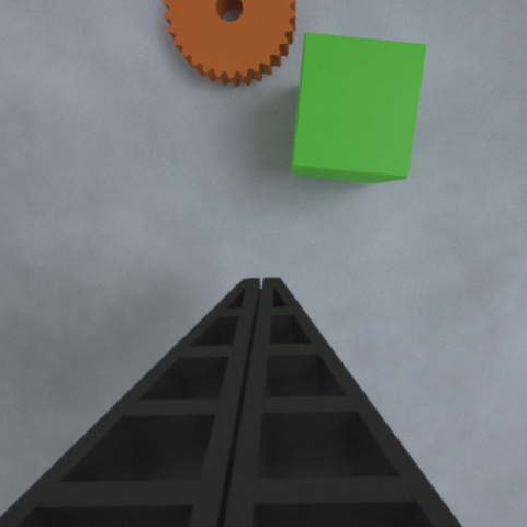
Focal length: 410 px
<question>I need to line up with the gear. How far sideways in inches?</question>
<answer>Left: 0.5 in</answer>
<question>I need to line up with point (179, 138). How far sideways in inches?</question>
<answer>Left: 1.5 in</answer>
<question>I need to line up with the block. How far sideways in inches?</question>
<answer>Right: 1.0 in</answer>
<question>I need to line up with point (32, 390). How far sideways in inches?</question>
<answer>Left: 4.4 in</answer>
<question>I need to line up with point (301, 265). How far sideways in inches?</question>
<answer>Right: 0.5 in</answer>
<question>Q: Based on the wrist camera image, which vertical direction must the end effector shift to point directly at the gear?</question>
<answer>Up</answer>
